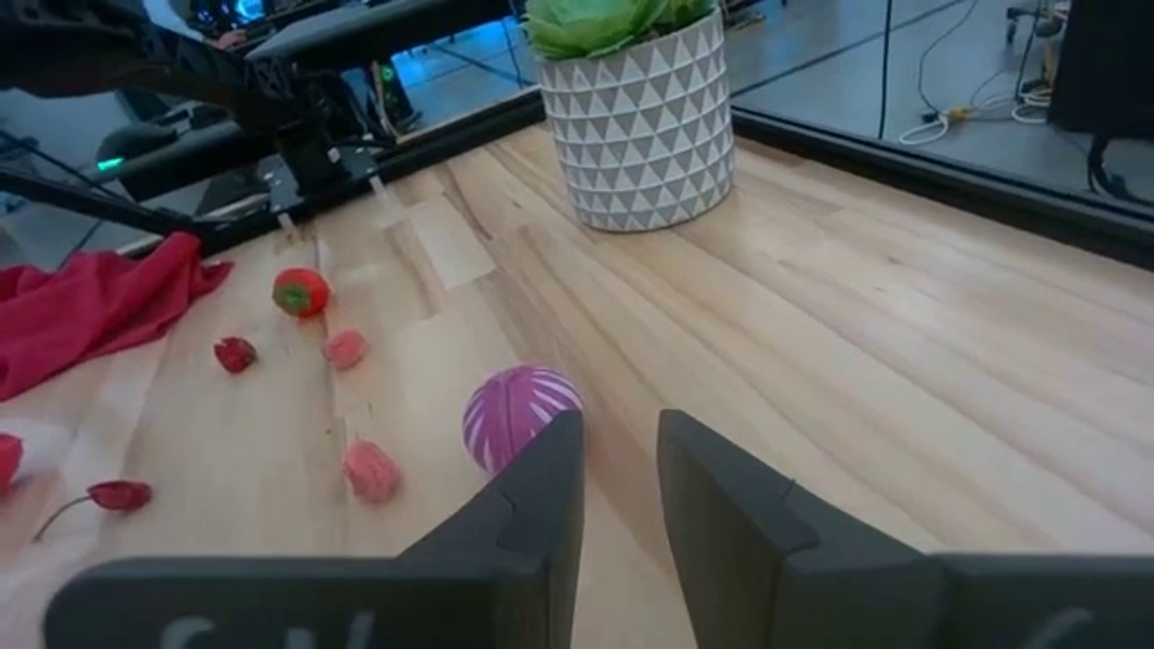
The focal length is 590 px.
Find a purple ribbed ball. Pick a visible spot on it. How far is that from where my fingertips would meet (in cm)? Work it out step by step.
Where the fingertips would meet: pixel (629, 427), depth ≈ 10.9 cm
Purple ribbed ball: pixel (520, 413), depth ≈ 25.3 cm
Forward = object depth − fingertip depth = 25.3 − 10.9 = 14.4 cm
Right of the fingertips ≈ -3.3 cm
Down from the fingertips ≈ 1.9 cm
Straight-line distance = √(forward² + right² + down²) = √(14.4² + (-3.3)² + 1.9²) = 14.9 cm
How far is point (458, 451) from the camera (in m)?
0.30
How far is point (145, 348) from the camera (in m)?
0.49
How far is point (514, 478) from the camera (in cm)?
7.6
